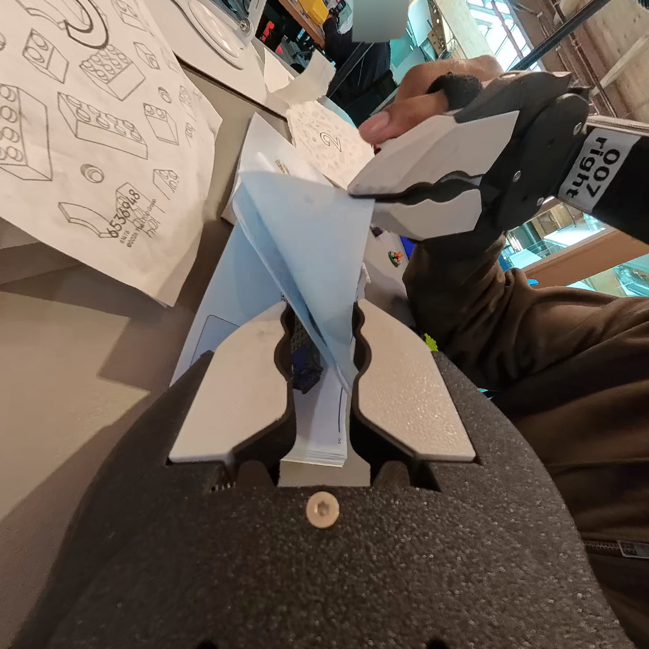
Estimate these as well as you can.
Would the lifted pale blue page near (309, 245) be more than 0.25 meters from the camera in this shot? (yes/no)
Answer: No.
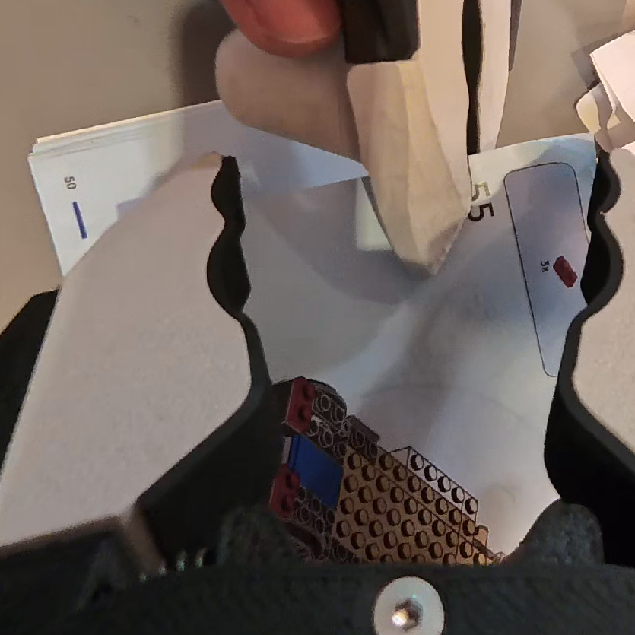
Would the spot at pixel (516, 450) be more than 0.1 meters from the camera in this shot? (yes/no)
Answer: Yes.
